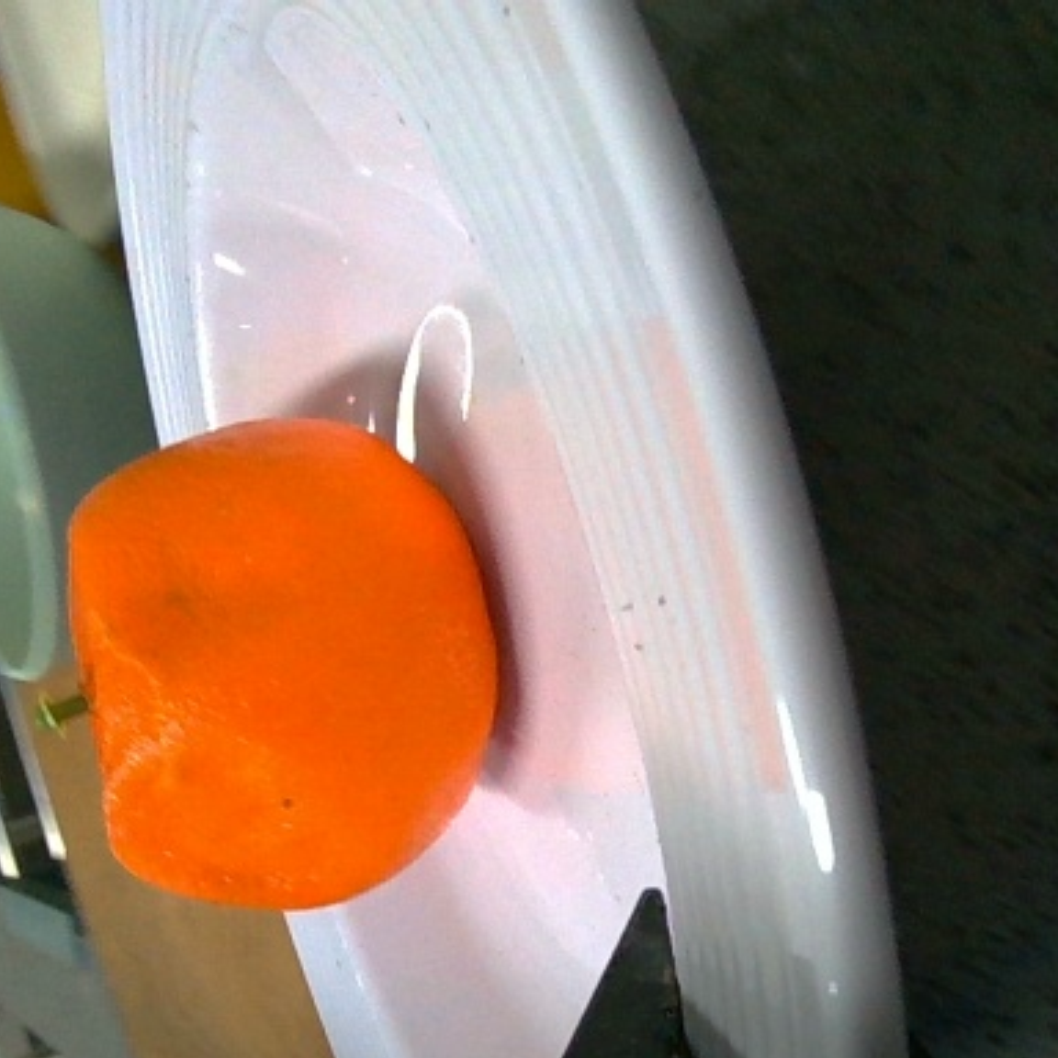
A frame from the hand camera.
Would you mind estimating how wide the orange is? I'd put it at 5.4 cm.
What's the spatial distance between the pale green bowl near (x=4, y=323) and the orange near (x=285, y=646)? I get 15.0 cm.
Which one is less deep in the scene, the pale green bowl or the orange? The orange is nearer the lens.
